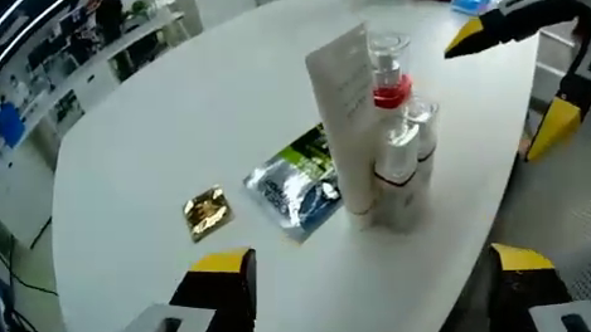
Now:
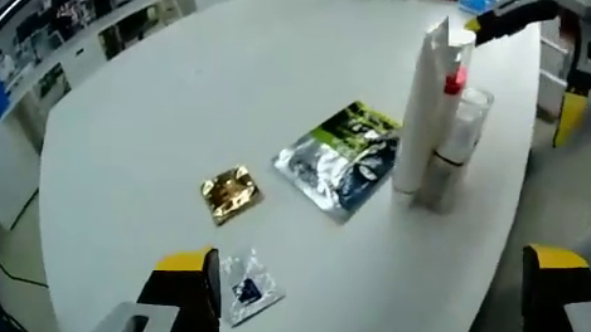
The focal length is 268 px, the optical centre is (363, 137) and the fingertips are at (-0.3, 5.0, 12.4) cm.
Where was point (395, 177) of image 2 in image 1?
[342, 198]
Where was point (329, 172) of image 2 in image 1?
[293, 192]
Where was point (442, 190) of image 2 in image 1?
[394, 210]
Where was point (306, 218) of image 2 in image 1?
[269, 236]
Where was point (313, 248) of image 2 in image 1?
[272, 265]
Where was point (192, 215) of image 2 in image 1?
[173, 232]
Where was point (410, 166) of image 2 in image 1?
[352, 187]
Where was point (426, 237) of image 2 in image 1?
[386, 255]
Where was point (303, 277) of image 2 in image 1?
[266, 292]
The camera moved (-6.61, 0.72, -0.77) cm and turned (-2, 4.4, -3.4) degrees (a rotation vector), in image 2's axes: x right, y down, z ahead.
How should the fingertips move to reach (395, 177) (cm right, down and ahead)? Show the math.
In image 1: (342, 198)
Lens distortion: small
Corrected for the turn = (342, 198) rotated by (2, -4.4, 3.4) degrees = (318, 187)
Shift in x = 318 - 395 = -77 px
Pixels from centre = 318 - 363 = -45 px
Depth = (focal length · move right - pixels from centre · move ahead) / shift = (268 · (-6.61) - (-45) · (-0.77)) / (-77) = (-1771.48 - 34.65) / (-77) = -1806.13 / (-77) = 23.5 cm
Right of the camera = (x - centre x) · depth / focal length = (395 - 363) · 23.5 / 268 = 2.8 cm
Down from the camera = (y - centre y) · depth / focal length = (177 - 137) · 23.5 / 268 = 3.5 cm
From the fingertips = (right, down, depth) - fingertips = (2.8, 3.5, 23.5) - (-0.3, 5.0, 12.4) = (3.1, -1.5, 11.1) cm
Would closing now pinch that exact spot? no
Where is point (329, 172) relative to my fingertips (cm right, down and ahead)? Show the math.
In image 1: (293, 192)
Lens distortion: small
Corrected for the turn = (293, 192) rotated by (2, -4.4, 3.4) degrees = (268, 179)
Shift in x = 268 - 329 = -61 px
Pixels from centre = 268 - 363 = -95 px
Depth = (focal length · move right - pixels from centre · move ahead) / shift = (268 · (-6.61) - (-95) · (-0.77)) / (-61) = (-1771.48 - 73.15) / (-61) = -1844.63 / (-61) = 30.2 cm
Right of the camera = (x - centre x) · depth / focal length = (329 - 363) · 30.2 / 268 = -3.8 cm
Down from the camera = (y - centre y) · depth / focal length = (172 - 137) · 30.2 / 268 = 3.9 cm
From the fingertips = (right, down, depth) - fingertips = (-3.8, 3.9, 30.2) - (-0.3, 5.0, 12.4) = (-3.5, -1.1, 17.8) cm
Would closing now pinch that exact spot? no
